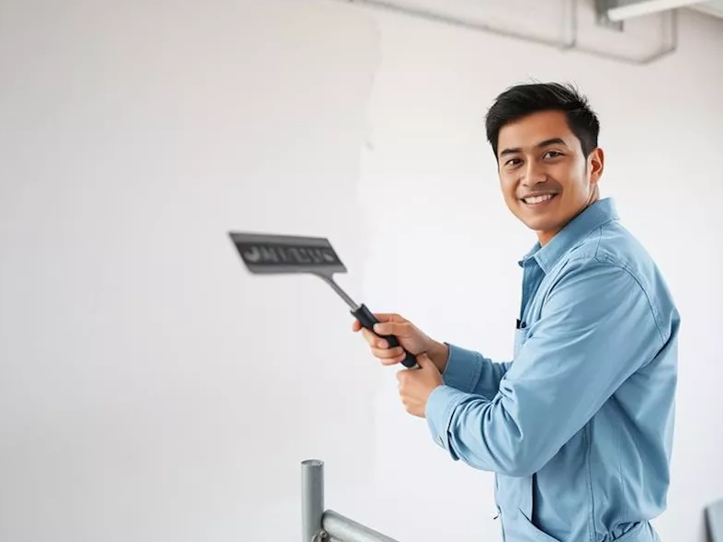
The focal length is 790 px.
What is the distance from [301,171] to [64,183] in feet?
2.25

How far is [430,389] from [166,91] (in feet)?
3.88

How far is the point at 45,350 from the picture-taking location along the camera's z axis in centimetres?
195

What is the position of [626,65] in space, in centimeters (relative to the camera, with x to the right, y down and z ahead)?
(116, -90, 337)

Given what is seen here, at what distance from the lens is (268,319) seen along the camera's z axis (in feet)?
7.66

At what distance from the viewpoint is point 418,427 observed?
2699 mm

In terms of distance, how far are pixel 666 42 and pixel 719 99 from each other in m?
0.53

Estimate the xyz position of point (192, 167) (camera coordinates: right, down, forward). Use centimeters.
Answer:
(-45, -28, 216)

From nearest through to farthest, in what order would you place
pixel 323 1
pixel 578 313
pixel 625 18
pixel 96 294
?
pixel 578 313, pixel 96 294, pixel 323 1, pixel 625 18

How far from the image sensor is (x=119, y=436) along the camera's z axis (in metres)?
2.07

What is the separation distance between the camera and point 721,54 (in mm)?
3900

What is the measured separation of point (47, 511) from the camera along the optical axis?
1.98m

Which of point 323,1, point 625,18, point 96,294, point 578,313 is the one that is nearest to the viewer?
point 578,313

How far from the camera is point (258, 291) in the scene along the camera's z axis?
2307mm

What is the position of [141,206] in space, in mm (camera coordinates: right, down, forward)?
(-568, -168, 2082)

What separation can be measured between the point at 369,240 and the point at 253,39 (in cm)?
71

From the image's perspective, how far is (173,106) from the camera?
2124mm

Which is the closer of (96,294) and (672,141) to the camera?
(96,294)

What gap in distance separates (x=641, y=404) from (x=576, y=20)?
2266 mm

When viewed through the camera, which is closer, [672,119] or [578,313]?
[578,313]

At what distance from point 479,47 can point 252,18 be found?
943 mm

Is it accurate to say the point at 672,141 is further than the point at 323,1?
Yes

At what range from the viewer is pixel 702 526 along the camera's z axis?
3.82m
